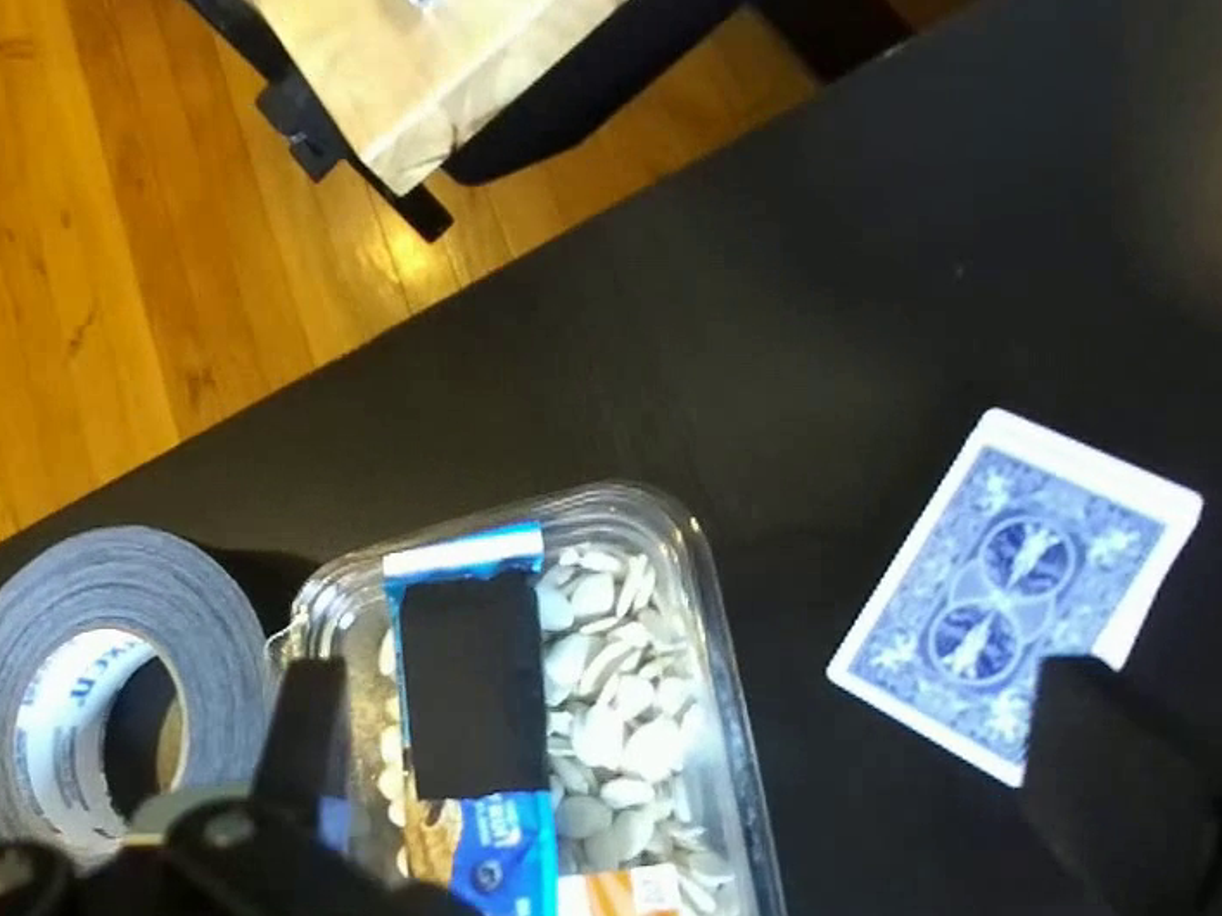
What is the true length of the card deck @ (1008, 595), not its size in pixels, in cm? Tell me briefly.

That's around 10.0 centimetres.

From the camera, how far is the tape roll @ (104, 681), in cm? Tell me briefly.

Roughly 51.9 centimetres.

